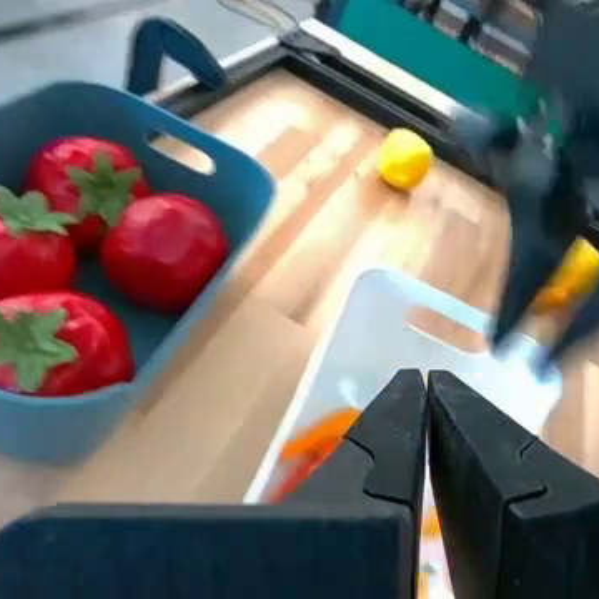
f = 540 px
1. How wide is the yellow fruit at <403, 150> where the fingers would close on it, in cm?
4.9 centimeters
